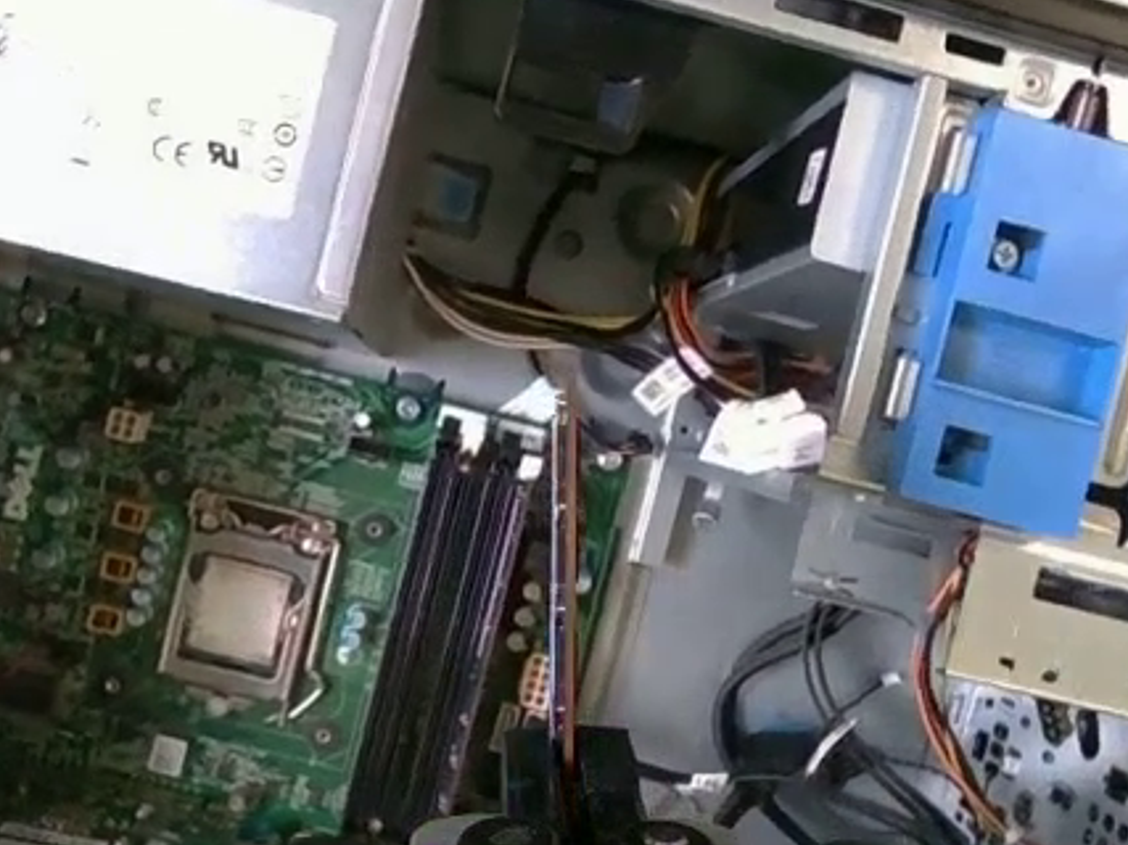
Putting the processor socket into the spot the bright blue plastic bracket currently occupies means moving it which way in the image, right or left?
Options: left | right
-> right
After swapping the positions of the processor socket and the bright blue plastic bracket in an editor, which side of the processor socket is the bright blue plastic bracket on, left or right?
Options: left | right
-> left
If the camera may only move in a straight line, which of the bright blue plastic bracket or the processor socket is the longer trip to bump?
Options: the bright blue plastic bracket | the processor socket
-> the processor socket
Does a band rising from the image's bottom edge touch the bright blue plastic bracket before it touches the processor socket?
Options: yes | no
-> no
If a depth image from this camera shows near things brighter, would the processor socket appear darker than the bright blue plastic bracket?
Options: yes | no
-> yes
